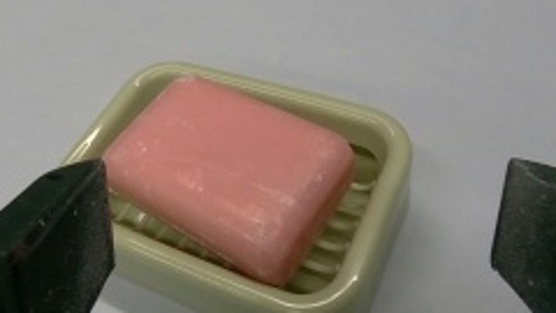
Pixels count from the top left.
sensor-to-pink soap bar distance = 16.5 centimeters
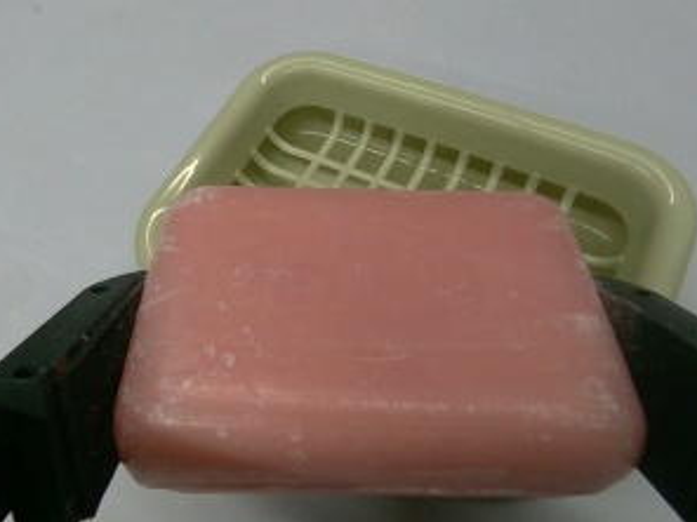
sensor-to-pale green slotted soap dish distance = 15.8 centimeters
